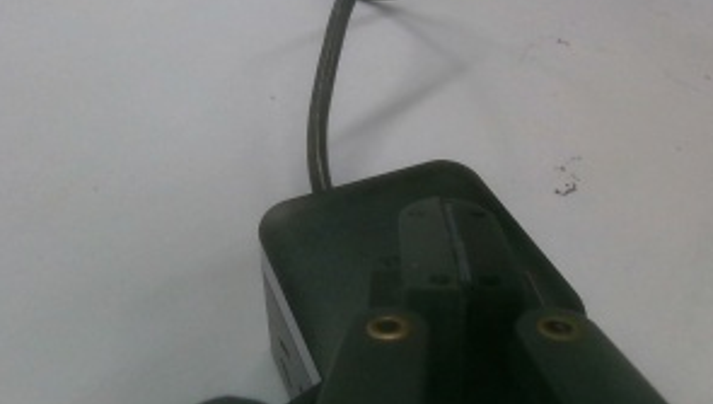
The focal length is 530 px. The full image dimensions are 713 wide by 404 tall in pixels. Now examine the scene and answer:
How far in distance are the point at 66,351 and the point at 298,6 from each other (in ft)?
0.74

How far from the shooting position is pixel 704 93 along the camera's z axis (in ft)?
0.93

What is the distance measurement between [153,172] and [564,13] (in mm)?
271

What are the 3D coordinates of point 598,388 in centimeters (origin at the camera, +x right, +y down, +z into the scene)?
(2.8, 2.2, 5.8)

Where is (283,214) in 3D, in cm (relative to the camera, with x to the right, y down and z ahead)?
(-1.7, 0.3, 12.3)

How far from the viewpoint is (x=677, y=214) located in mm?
216

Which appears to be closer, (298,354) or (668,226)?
(298,354)

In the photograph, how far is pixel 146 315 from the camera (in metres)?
0.17

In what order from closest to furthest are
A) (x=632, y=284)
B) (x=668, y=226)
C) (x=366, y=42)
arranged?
(x=632, y=284) → (x=668, y=226) → (x=366, y=42)

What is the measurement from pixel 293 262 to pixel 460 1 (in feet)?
0.89

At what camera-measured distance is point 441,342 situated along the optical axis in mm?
77

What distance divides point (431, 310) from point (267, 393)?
0.09 metres

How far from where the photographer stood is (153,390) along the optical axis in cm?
15.4

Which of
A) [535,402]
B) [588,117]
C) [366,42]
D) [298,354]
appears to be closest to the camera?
[535,402]

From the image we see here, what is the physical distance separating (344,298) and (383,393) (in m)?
0.04

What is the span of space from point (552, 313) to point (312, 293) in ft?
0.17

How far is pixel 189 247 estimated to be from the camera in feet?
0.62

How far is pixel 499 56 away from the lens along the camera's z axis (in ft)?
0.95

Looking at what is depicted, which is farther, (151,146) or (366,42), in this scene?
(366,42)

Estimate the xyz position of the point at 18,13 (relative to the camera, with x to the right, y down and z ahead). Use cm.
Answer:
(-17.3, -9.7, 28.2)

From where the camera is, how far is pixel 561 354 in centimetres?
6.5

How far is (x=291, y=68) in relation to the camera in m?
0.27

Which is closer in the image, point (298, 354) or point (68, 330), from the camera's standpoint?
point (298, 354)
